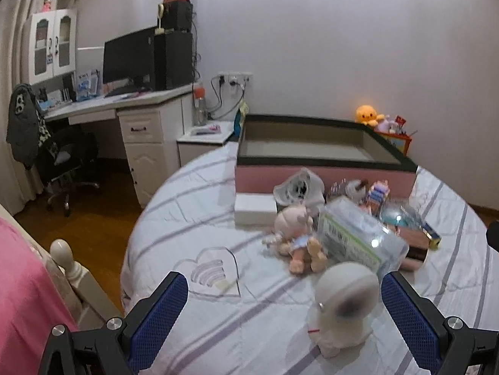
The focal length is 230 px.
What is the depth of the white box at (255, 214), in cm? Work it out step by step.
Physical span ≈ 4.3 cm
Endpoints: (255, 227), (256, 193)
Span in the image = √((256 − 255)² + (227 − 193)²) = 34 px
Distance from the camera = focal length × physical span / span in the image = 230 × 4.3 / 34 = 29.1 cm
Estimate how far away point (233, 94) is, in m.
1.43
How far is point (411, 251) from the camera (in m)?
0.21
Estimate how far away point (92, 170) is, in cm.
147.0
